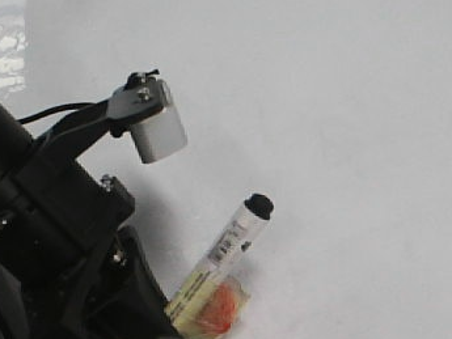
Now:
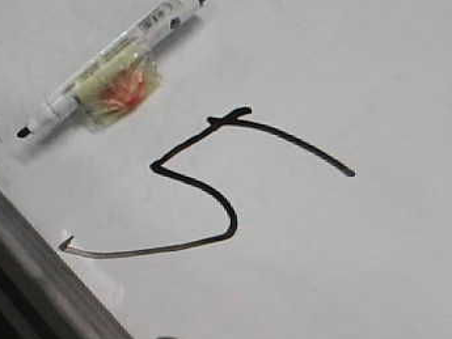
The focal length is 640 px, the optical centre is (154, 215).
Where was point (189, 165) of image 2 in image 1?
out of view
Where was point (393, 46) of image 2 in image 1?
out of view
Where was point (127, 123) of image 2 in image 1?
out of view
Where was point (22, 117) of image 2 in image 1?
hidden
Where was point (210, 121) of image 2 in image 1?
out of view
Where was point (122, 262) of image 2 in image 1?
out of view
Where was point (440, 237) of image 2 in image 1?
out of view
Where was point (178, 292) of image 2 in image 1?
out of view
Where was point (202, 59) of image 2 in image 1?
[320, 298]
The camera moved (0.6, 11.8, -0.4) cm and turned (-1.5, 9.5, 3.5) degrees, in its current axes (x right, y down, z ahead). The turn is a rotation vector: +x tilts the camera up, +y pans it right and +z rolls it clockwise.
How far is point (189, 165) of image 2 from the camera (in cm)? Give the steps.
In image 1: out of view, so can't triangulate
Depth by eye ≈ 33.5 cm
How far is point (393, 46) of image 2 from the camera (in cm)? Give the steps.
In image 1: out of view, so can't triangulate
Depth by eye ≈ 31.1 cm
